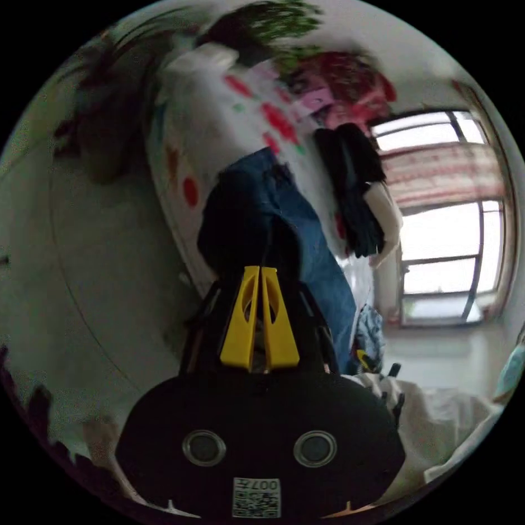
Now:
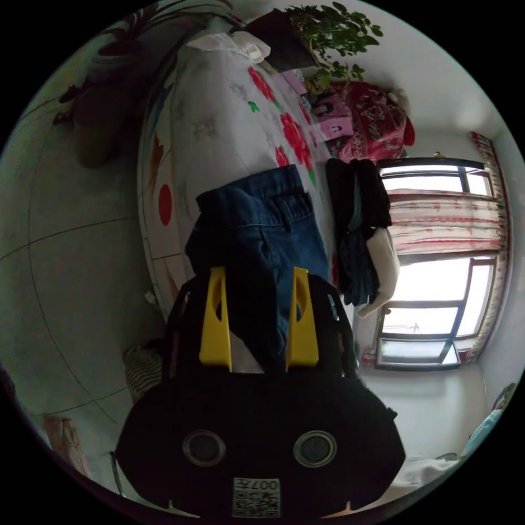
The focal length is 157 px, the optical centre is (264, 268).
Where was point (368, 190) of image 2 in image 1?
[356, 150]
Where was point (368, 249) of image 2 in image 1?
[366, 202]
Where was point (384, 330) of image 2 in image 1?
[405, 290]
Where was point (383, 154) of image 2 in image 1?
[368, 114]
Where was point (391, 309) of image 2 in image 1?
[409, 268]
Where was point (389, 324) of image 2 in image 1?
[410, 285]
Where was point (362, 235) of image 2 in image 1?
[359, 191]
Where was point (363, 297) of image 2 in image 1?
[371, 247]
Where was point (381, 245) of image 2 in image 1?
[378, 198]
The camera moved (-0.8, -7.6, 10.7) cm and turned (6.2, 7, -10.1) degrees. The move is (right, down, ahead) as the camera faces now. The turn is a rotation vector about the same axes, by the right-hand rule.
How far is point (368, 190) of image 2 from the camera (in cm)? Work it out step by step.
In image 1: (356, 150)
Lens distortion: too large to triangulate
Depth: about 58.5 cm
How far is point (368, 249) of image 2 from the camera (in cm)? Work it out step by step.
In image 1: (366, 202)
Lens distortion: too large to triangulate
Depth: about 61.8 cm
